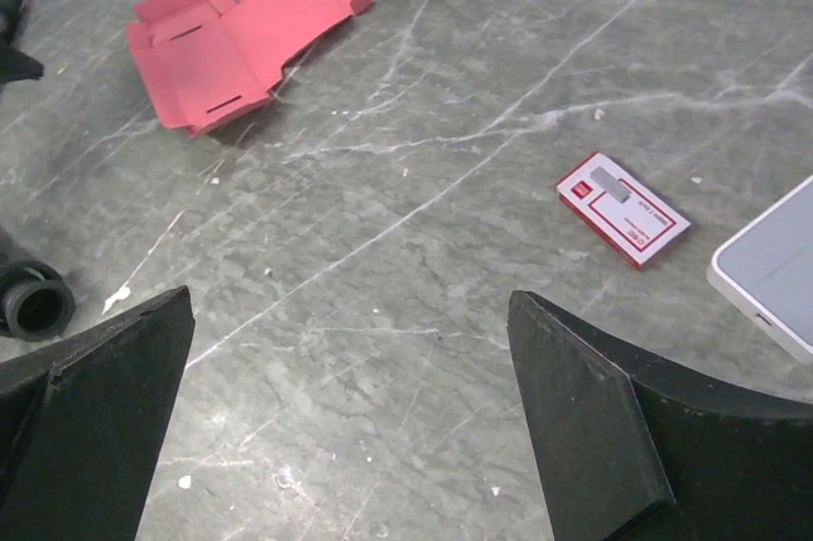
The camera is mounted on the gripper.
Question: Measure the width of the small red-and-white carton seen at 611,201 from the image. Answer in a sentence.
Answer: Side to side, the width of the small red-and-white carton seen at 611,201 is about 0.039 meters.

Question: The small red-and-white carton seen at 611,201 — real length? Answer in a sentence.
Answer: The object referred to as the small red-and-white carton seen at 611,201 is roughly 0.071 meters long.

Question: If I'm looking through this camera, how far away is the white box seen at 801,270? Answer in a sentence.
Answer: The distance between the lens and the white box seen at 801,270 is 0.277 meters.

